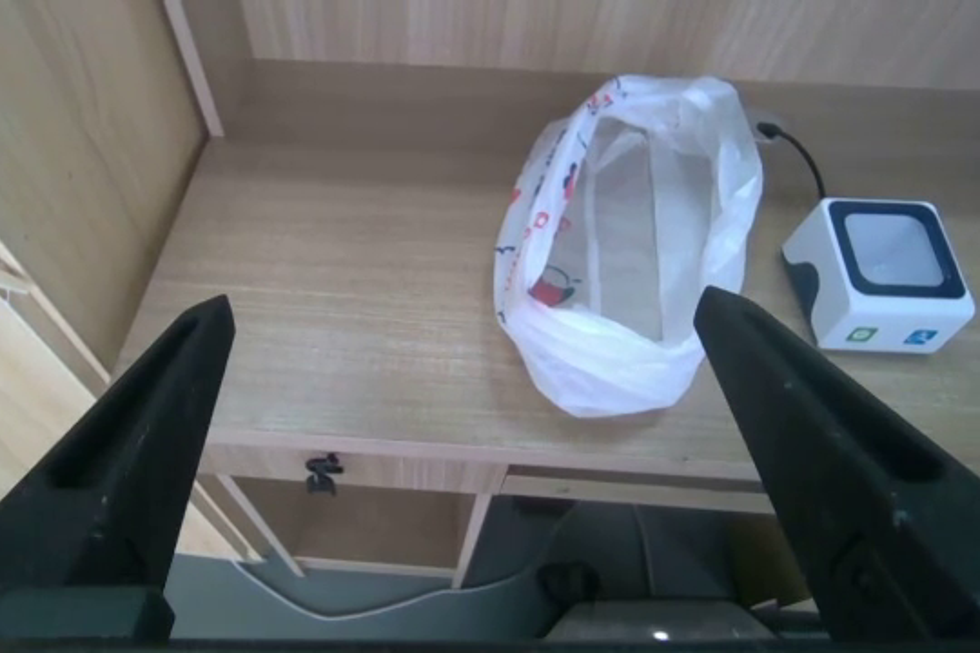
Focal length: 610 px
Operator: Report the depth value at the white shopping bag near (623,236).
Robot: Estimated at 0.532 meters.
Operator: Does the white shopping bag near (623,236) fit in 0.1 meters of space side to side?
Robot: No
